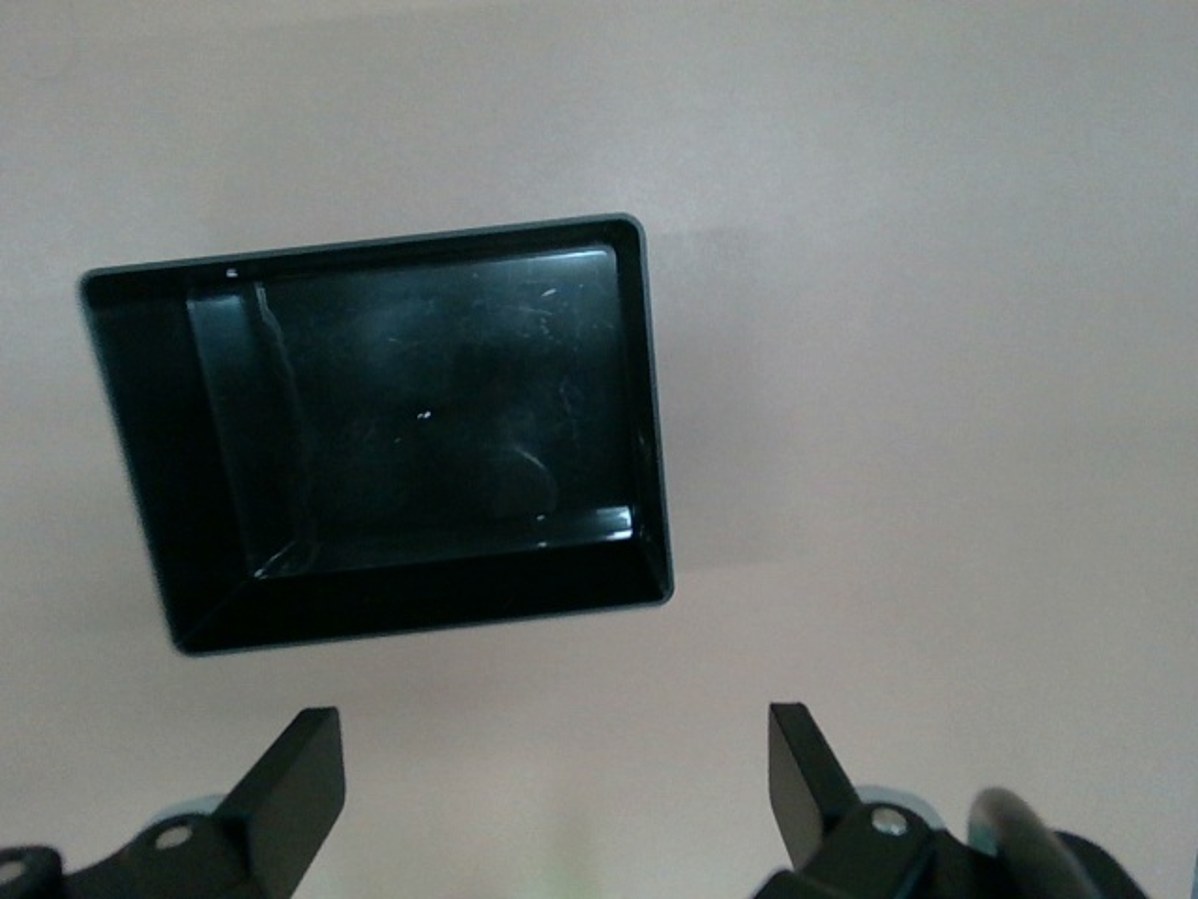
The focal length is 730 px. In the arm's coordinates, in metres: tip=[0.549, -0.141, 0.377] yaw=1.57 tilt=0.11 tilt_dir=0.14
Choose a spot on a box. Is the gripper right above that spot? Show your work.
Box: at (422, 600)
Spot straight below the gripper: (575, 419)
Gap right in the picture ~ -0.108 m
Gap up in the picture ~ -0.115 m
Picture right, in the arm's axes = (cos(yaw), sin(yaw)) = (cos(1.57), sin(1.57)) = (0.001, 1.000)
Picture up, in the arm's axes = (-sin(yaw), cos(yaw)) = (-1.000, 0.001)
Move = gap right * picture right + gap up * picture up = -0.108 * (0.001, 1.000) + (-0.115) * (-1.000, 0.001) = (0.115, -0.108) m
Target = tip + move = (0.549, -0.141) + (0.115, -0.108) = (0.664, -0.249) m
Distance to move = sqrt(0.115**2 + (-0.108)**2) = 0.158 m
Lined up (within 0.02 m)? 0.158 >= 0.02, so no
